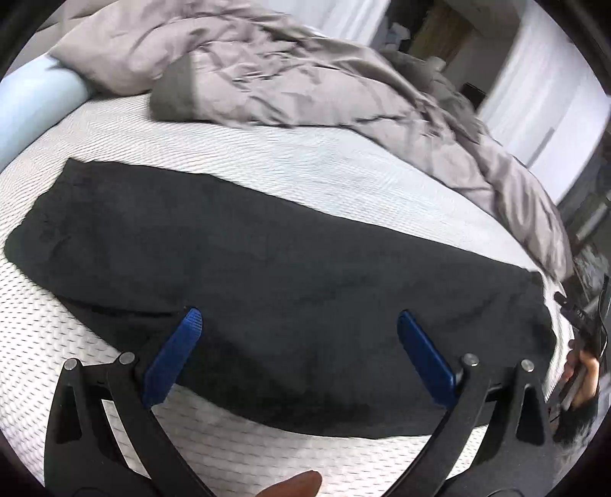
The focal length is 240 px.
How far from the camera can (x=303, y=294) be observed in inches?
8.00

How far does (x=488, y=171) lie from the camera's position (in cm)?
53.2

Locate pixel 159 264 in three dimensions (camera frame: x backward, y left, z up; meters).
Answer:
(-0.182, 0.122, -0.018)

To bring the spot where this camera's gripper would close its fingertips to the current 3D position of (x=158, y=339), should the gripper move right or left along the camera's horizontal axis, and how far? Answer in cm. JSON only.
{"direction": "left", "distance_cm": 5.7}

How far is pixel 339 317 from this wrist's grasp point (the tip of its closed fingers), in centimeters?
8.2

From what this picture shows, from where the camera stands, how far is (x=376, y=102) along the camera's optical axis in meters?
0.517

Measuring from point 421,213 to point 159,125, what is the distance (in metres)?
0.496

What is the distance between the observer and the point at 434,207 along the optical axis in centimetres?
42.7

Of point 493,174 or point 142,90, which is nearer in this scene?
point 142,90

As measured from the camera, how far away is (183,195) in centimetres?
23.4

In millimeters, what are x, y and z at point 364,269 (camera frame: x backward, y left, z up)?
(-238, -68, -26)

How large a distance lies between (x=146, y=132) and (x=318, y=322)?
1.267 feet

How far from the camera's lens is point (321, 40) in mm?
528

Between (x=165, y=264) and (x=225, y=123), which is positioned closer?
(x=165, y=264)

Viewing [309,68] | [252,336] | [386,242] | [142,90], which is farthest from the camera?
[309,68]

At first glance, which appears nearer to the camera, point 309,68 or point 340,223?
point 340,223

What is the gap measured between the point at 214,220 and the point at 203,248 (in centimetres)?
3.6

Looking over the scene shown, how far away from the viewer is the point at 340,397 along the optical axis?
15.0 cm

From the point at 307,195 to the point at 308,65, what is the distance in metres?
0.461

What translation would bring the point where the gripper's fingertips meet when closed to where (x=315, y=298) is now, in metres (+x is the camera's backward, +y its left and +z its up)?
(-0.073, -0.015, -0.013)

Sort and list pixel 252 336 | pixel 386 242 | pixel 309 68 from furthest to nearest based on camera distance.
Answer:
1. pixel 309 68
2. pixel 386 242
3. pixel 252 336

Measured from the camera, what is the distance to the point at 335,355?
174 mm

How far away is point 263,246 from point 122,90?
542 millimetres

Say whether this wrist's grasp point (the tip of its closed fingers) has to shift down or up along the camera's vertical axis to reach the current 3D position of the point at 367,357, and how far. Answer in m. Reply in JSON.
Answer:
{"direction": "down", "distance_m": 0.061}

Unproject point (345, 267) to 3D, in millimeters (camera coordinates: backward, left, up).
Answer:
(-233, -46, -24)

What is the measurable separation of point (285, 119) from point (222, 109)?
0.138 m

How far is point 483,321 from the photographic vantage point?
229mm
